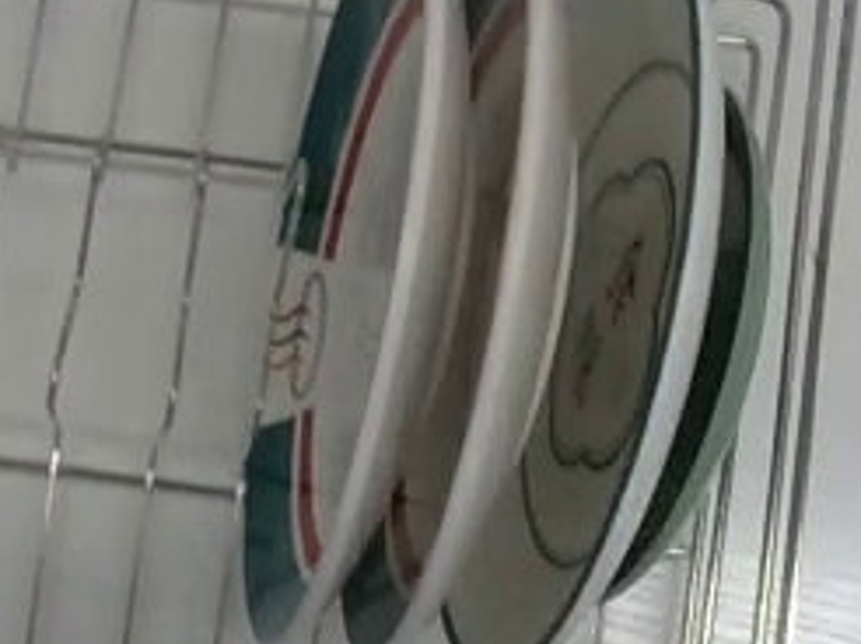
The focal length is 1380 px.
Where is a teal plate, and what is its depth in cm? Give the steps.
Location: (729, 355)
Edge pixels: (663, 556), (758, 150)
Size in pixels = sqrt((758 - 663)**2 + (556 - 150)**2) = 417 px
True size ~ 10.1 cm
Depth = focal length * true size / size in pixels = 1380 * 10.1 / 417 = 33.4 cm
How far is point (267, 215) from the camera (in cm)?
47.0
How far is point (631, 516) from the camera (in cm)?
29.0
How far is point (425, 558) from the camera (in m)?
0.296
